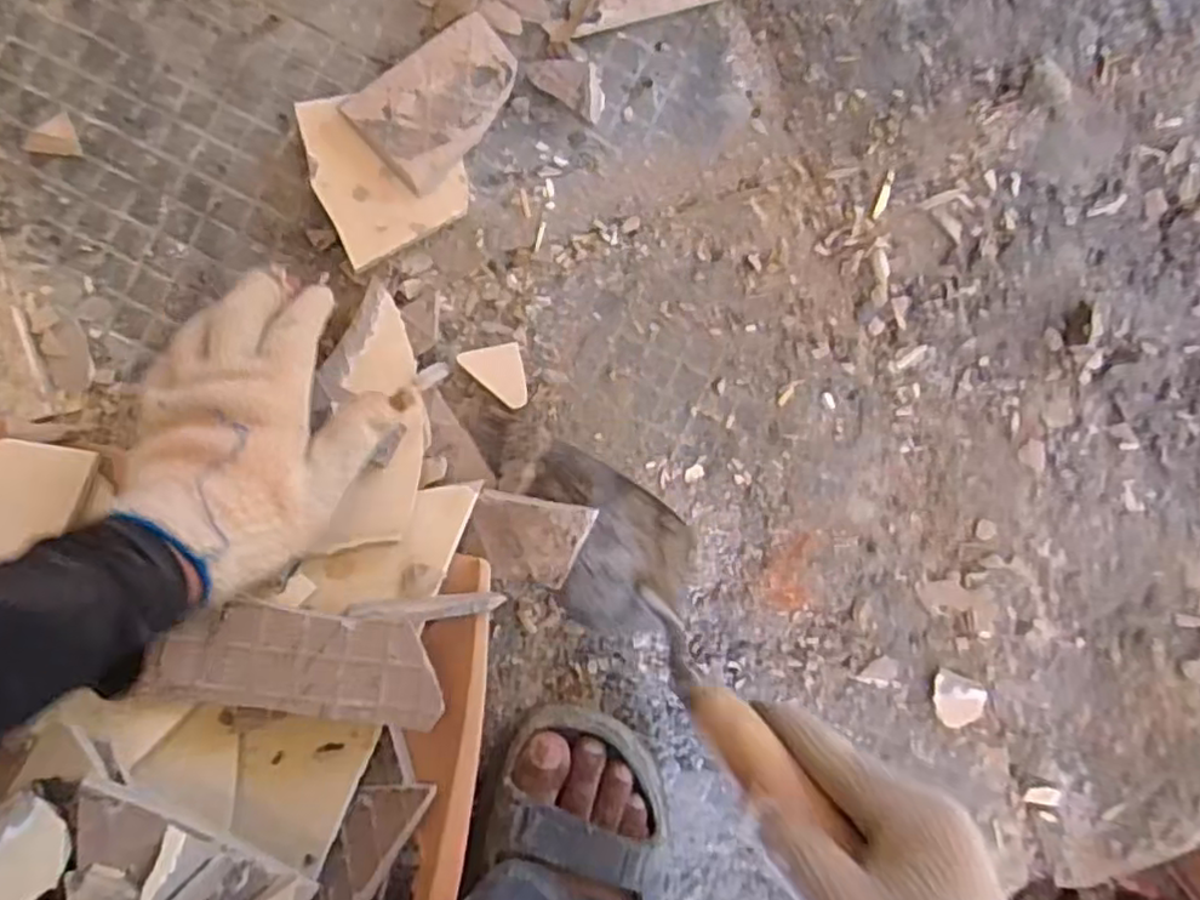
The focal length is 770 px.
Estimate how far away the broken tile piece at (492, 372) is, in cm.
48.1
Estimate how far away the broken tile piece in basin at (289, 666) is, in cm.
40.3
